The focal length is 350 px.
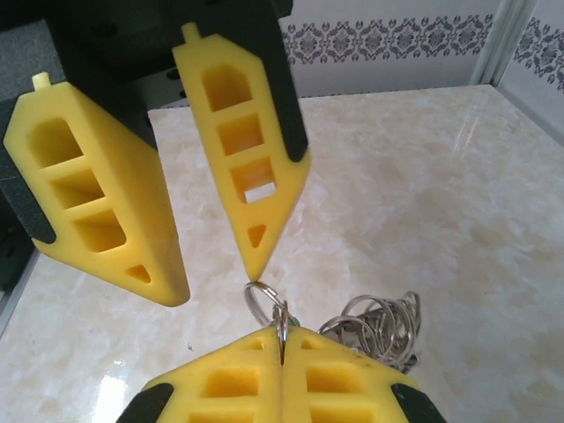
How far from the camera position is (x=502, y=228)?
39.8 centimetres

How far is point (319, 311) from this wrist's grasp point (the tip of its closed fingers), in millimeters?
247

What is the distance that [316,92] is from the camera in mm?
681

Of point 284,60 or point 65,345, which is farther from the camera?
point 65,345

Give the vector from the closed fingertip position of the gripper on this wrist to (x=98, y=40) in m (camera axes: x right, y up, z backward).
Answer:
(-0.051, 0.083, 0.000)

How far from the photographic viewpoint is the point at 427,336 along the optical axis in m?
0.312

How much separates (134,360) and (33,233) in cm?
25.8

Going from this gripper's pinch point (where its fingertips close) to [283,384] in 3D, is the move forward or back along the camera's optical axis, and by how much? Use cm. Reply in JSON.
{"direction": "back", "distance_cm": 3.0}

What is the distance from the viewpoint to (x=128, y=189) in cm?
9.0

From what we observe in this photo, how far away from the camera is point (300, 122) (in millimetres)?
86

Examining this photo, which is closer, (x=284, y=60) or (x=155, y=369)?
(x=284, y=60)

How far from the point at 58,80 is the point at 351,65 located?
65.4 centimetres

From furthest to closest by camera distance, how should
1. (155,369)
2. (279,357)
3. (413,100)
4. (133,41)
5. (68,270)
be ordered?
(413,100) → (68,270) → (155,369) → (133,41) → (279,357)

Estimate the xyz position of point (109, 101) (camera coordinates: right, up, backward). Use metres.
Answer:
(-0.051, 0.033, -0.101)

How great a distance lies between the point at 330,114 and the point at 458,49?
0.998 ft

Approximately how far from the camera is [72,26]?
8.6cm

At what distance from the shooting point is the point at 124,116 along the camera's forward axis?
11.0 centimetres

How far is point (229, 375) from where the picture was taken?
7.1 centimetres

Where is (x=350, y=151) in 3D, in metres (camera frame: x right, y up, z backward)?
(0.099, 0.094, -0.507)

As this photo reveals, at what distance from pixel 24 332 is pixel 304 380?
36.3 centimetres

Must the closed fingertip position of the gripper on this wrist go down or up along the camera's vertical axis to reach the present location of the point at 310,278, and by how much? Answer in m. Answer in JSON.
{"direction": "down", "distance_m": 0.029}

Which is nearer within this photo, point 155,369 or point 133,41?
point 133,41

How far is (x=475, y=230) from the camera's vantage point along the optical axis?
1.302 ft

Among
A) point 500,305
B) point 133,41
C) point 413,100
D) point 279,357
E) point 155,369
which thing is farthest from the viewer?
point 413,100

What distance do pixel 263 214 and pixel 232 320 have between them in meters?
0.259

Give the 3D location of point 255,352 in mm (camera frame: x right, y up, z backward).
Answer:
(-6, -30, -76)

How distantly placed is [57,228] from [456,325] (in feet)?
1.092
